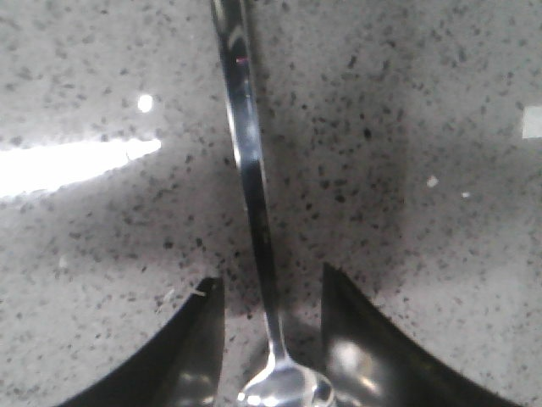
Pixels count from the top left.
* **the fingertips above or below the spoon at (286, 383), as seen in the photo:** above
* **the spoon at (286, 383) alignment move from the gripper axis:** 3 millimeters right / 35 millimeters down
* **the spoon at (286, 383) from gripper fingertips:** 36 millimeters
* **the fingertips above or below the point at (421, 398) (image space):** above
